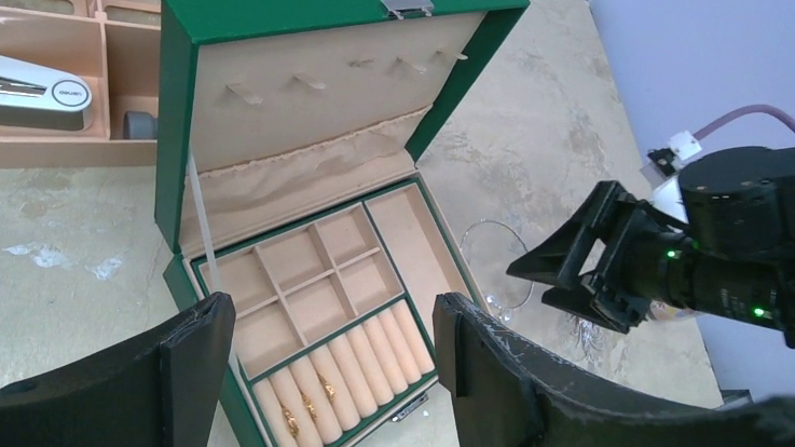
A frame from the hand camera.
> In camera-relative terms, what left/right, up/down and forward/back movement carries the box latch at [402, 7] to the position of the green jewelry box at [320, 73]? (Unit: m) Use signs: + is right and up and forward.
(-0.043, -0.021, +0.036)
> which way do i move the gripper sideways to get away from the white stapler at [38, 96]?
right
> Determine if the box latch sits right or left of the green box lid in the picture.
right
